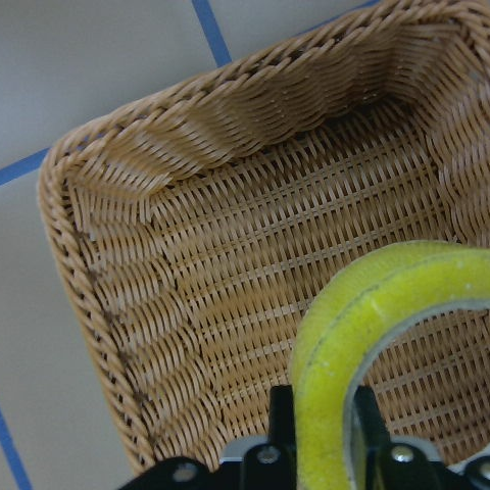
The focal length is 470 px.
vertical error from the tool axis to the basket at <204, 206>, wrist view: Up by 6.7 cm.
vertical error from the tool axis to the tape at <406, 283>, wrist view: Up by 5.0 cm.
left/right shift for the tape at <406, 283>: Right by 2.2 cm.
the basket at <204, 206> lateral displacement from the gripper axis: Left by 6.2 cm.
